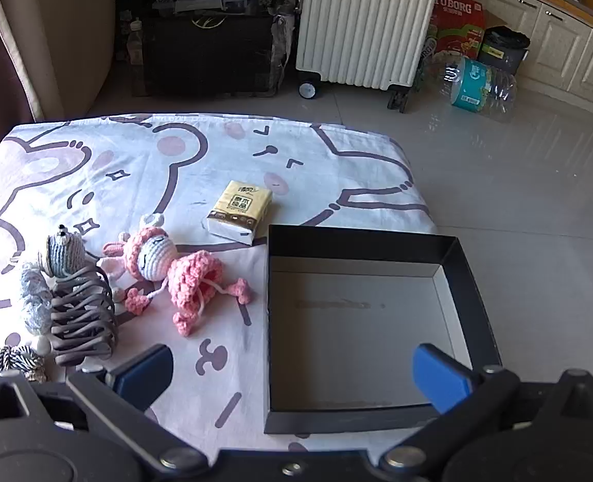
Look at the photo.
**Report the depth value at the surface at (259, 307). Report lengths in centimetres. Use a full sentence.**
Seen from the camera, the surface at (259, 307) lies at a depth of 37.0 cm.

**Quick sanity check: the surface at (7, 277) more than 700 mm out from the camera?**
no

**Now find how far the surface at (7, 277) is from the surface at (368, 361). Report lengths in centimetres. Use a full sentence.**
The vector from the surface at (368, 361) to the surface at (7, 277) has a length of 40.8 cm.

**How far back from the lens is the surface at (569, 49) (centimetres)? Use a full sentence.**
Measured from the camera, the surface at (569, 49) is 130.7 cm away.

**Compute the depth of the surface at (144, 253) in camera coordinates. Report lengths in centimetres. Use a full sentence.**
The depth of the surface at (144, 253) is 34.6 cm.

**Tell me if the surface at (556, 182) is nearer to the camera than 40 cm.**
no

